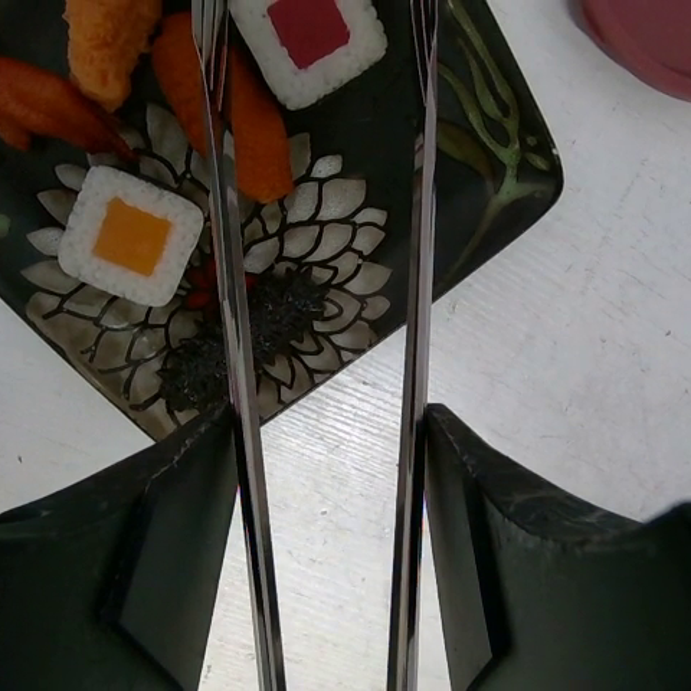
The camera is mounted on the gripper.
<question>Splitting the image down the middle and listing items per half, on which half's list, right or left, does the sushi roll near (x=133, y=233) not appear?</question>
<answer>right</answer>
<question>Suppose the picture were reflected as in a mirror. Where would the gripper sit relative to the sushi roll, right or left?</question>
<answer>left</answer>
